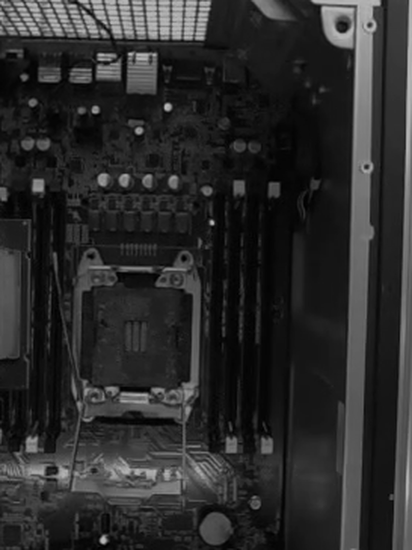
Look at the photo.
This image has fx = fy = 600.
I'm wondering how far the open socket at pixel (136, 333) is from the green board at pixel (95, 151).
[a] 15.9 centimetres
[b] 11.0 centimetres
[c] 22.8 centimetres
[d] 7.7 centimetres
b
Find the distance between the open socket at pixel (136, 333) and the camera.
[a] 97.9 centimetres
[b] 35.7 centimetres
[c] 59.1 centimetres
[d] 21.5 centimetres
b
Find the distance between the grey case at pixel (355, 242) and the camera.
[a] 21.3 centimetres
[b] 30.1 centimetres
a
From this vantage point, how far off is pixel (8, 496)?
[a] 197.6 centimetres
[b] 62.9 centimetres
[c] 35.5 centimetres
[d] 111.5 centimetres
c
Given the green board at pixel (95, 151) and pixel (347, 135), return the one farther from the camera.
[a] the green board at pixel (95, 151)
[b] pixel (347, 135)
a
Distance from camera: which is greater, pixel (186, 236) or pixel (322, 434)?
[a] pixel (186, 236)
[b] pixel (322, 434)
a
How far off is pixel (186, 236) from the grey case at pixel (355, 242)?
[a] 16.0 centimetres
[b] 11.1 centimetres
a
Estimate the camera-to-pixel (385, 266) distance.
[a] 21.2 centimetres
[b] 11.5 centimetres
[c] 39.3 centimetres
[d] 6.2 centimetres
a
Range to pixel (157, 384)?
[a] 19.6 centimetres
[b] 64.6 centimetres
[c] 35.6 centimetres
c
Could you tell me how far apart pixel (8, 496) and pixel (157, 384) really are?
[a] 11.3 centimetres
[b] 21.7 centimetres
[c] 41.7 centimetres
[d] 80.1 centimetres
a
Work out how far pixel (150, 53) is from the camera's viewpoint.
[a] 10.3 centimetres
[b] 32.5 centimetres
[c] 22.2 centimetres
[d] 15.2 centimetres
b
